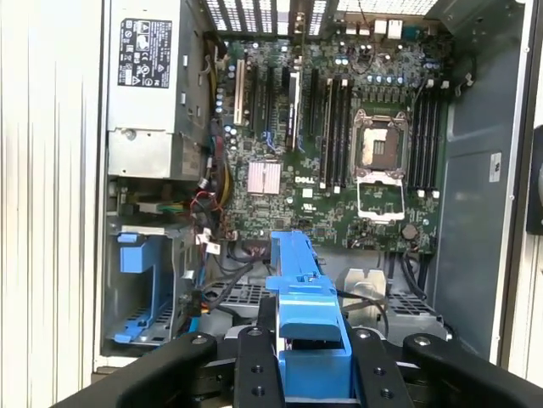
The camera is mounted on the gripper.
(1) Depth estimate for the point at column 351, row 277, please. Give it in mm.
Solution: 390mm
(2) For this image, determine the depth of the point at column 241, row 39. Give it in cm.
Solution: 45.6cm
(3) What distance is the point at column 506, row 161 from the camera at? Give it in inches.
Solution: 12.8in
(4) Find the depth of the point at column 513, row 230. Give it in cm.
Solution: 31.9cm
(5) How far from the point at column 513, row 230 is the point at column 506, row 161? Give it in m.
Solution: 0.068m
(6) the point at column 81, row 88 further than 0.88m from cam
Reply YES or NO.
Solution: NO
